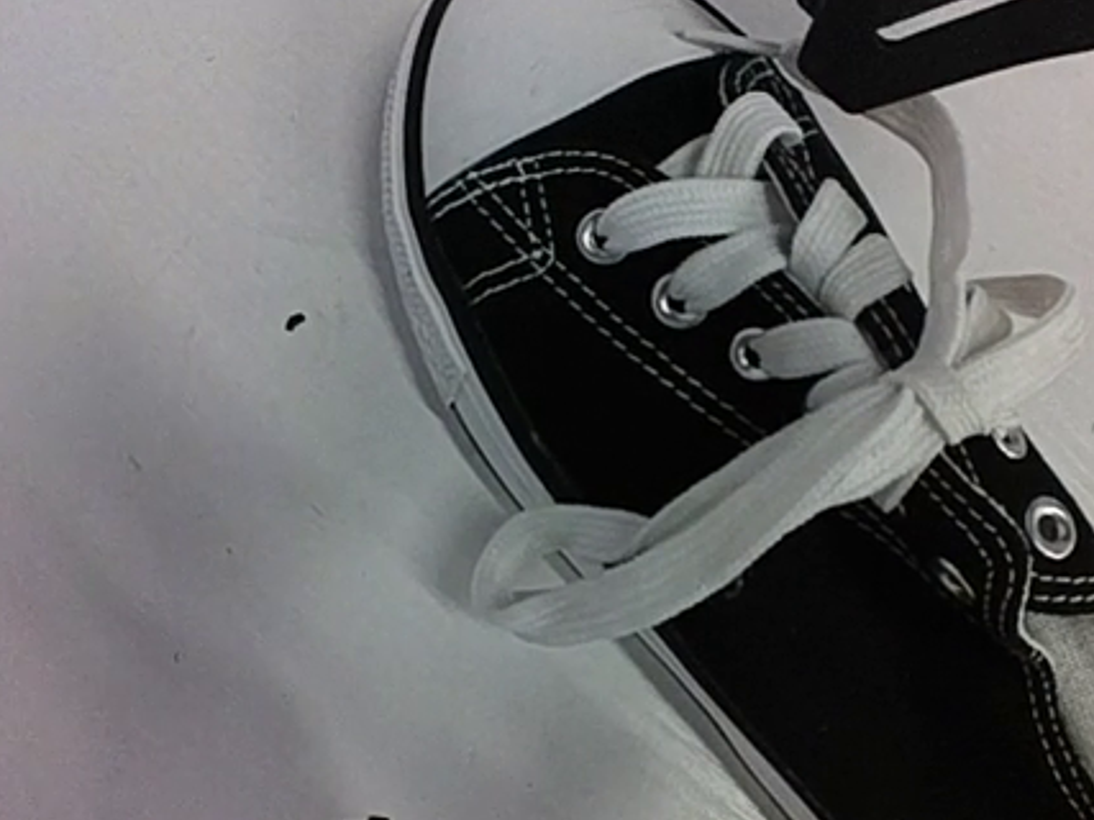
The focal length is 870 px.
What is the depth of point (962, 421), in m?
0.115
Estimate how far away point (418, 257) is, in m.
0.154
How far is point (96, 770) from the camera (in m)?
0.144
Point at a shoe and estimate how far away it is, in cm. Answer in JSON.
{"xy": [769, 462], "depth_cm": 11.8}
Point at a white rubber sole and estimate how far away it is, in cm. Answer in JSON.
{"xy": [462, 401], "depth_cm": 15.7}
